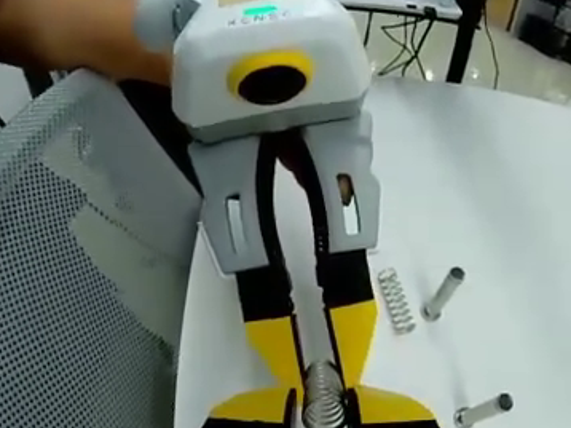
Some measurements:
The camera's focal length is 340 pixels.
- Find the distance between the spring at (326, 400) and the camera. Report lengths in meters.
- 0.113 m.
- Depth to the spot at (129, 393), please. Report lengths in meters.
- 0.211 m.
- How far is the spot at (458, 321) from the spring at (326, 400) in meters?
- 0.170 m.
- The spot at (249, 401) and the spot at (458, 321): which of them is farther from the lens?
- The spot at (458, 321).
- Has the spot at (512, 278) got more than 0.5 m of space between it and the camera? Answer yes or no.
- No.
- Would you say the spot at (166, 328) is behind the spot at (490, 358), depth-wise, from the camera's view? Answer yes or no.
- Yes.
